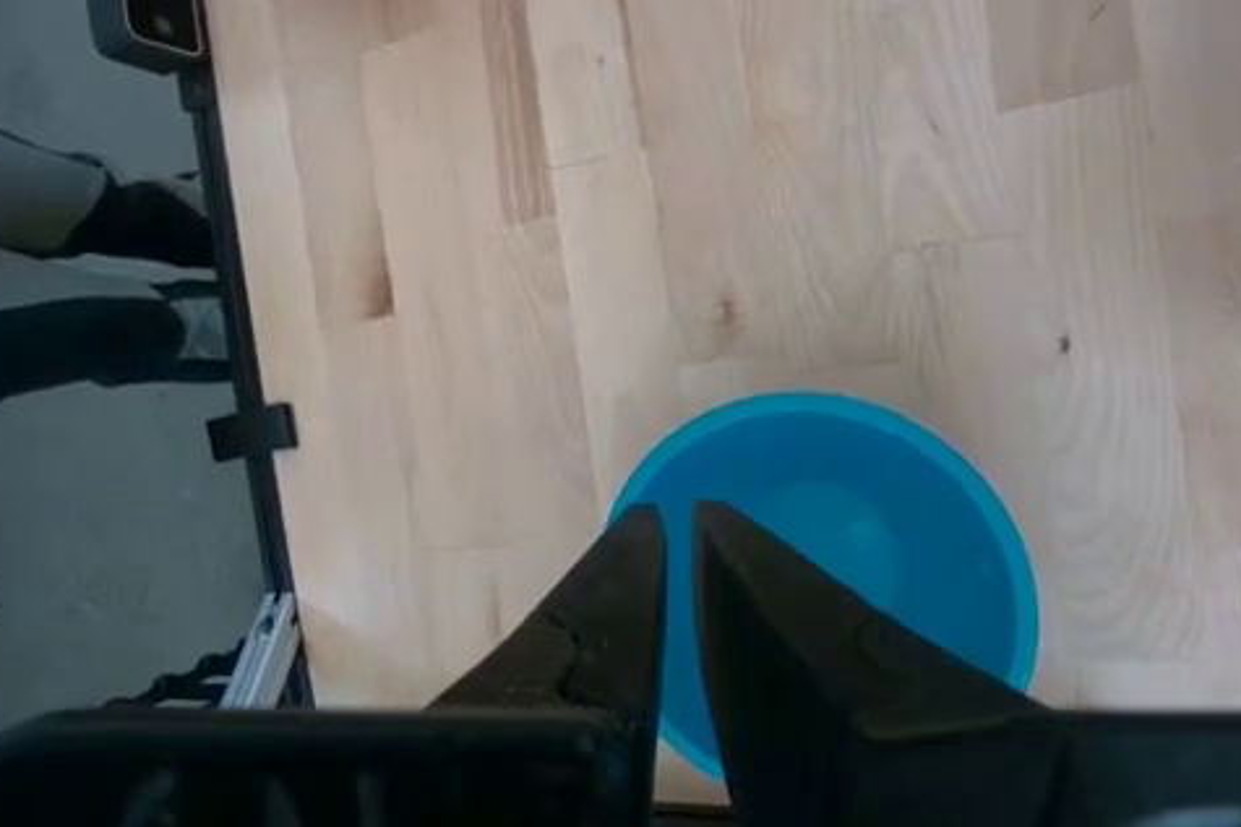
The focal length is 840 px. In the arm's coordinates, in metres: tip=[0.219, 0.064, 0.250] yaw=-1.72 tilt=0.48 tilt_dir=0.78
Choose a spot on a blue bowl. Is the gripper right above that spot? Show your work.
Blue bowl: at (822, 463)
Spot straight below the gripper: (836, 403)
Offset right in the image ≈ -0.009 m
Offset up in the image ≈ -0.028 m
Image right, in the arm's axes = (cos(yaw), sin(yaw)) = (cos(-1.72), sin(-1.72)) = (-0.149, -0.989)
Image up, in the arm's axes = (-sin(yaw), cos(yaw)) = (0.989, -0.149)
Move = offset right × image right + offset up × image up = -0.009 × (-0.149, -0.989) + (-0.028) × (0.989, -0.149) = (-0.026, 0.013) m
Target = tip + move = (0.219, 0.064) + (-0.026, 0.013) = (0.193, 0.077) m
Distance to move = √((-0.026)² + 0.013²) = 0.029 m
Lined up (within 0.02 m)? 0.029 ≥ 0.02, so no
